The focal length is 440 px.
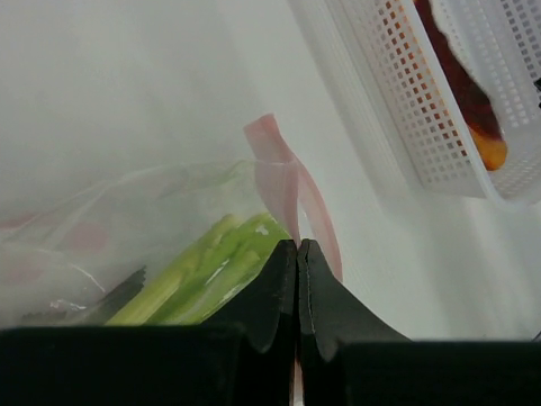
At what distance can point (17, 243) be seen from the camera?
0.296 meters

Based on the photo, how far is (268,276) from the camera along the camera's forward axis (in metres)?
0.109

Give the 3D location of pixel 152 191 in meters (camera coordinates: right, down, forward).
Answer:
(-0.091, -0.009, 0.344)

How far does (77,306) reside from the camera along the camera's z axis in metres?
0.303

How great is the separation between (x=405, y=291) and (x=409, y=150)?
0.154 metres

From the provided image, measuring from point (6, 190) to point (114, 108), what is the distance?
0.316 feet

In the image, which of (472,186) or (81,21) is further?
(472,186)

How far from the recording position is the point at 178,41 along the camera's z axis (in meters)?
0.382

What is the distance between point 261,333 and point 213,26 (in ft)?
1.237

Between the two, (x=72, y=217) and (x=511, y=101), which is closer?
(x=72, y=217)

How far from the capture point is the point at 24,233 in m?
0.300

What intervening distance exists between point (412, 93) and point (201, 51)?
20.9 centimetres

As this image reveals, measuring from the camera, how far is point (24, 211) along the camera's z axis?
0.308m

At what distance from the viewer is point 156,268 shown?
0.331 meters

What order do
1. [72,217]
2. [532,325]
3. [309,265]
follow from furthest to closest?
[532,325], [72,217], [309,265]

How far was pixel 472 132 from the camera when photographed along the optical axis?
0.492 m

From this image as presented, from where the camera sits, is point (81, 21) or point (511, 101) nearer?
point (81, 21)

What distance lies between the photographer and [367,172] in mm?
459

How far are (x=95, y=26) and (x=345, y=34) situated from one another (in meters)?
0.259

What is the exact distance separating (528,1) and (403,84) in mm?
235

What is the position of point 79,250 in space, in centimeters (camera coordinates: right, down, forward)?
(-13.2, 3.3, 31.1)

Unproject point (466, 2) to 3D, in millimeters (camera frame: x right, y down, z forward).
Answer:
(262, -268, 566)

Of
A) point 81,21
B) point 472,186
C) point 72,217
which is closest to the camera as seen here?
point 72,217
